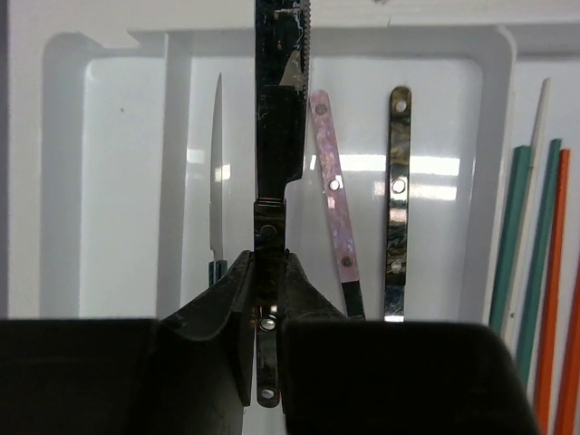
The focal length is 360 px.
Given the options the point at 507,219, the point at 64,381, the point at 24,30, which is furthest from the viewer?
the point at 24,30

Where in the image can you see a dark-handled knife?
(279, 136)

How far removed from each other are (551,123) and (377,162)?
98 mm

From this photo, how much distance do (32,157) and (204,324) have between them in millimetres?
260

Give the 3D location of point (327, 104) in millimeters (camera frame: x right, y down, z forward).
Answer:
(27, -70, 213)

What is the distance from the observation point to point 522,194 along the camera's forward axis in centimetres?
20.2

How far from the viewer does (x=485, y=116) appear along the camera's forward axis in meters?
0.197

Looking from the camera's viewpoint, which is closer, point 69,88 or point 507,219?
point 507,219

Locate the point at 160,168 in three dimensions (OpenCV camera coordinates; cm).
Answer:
(-7.2, -3.1, 21.0)

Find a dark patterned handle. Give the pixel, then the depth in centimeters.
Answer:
(398,199), 20.7 centimeters

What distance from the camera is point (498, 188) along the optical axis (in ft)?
0.615

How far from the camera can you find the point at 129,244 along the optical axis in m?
0.248

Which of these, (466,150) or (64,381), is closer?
(64,381)

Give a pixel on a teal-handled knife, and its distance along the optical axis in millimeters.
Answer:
(217,172), 233 millimeters

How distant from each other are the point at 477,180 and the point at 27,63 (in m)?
0.316

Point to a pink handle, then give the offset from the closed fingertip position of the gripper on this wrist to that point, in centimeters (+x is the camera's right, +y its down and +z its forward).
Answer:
(333, 199), offset (3.5, -3.0, 6.6)

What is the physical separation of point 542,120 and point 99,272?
0.980 ft

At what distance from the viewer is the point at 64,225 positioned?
24.0 centimetres

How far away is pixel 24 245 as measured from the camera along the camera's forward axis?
0.871 ft

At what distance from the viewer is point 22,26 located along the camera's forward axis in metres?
0.255

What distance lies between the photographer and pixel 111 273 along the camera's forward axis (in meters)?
0.251
